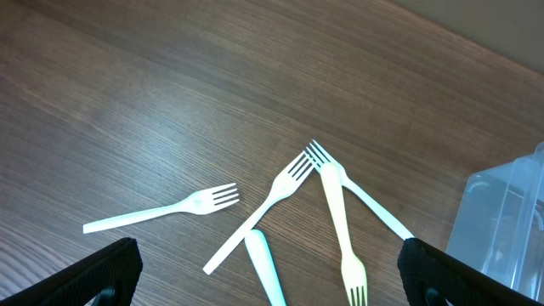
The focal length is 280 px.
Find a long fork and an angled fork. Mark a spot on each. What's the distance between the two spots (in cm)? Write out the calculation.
Long fork: at (293, 174), depth: about 32.8 cm
Angled fork: at (206, 201), depth: about 30.9 cm
Offset across the image: about 10.2 cm
Depth offset = 32.8 - 30.9 = 1.9 cm
Straight-line distance = sqrt(offset across the image^2 + depth offset^2) = sqrt(10.2^2 + 1.9^2) = 10.4 cm
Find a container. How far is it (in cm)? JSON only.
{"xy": [495, 242], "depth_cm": 26.2}
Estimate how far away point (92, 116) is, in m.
0.327
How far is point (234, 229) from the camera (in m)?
0.307
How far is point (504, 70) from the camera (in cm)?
40.6
